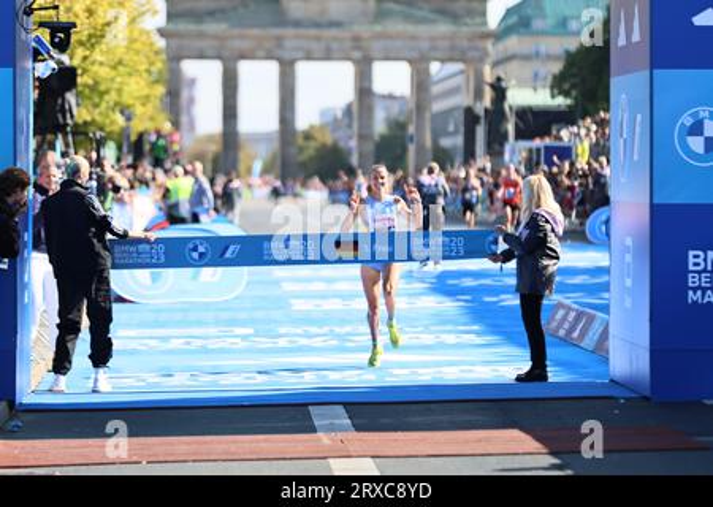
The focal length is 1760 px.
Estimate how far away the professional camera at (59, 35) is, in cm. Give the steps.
Opposite edges: (38, 26), (76, 26)
Physical size ≈ 33.6 cm
Apparent size = 76 - 38 = 38 px
Depth = focal length * physical size / apparent size = 1760 * 33.6 / 38 = 1556.2 cm
